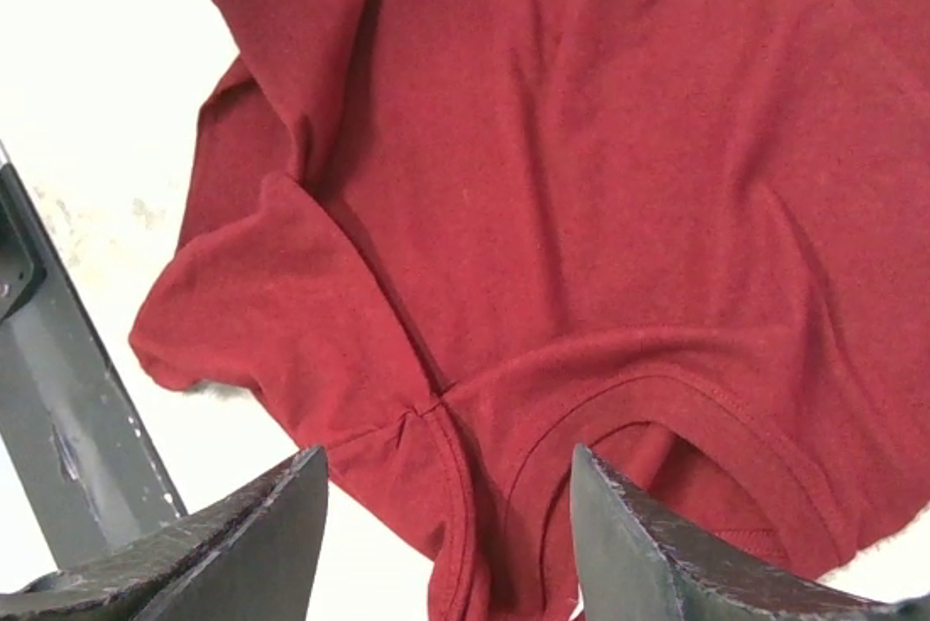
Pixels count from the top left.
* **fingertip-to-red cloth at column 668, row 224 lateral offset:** Right by 3.6 inches.
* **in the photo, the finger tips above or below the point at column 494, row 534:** Above.
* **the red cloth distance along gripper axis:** 6.4 inches.
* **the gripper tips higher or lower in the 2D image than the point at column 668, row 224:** Lower.
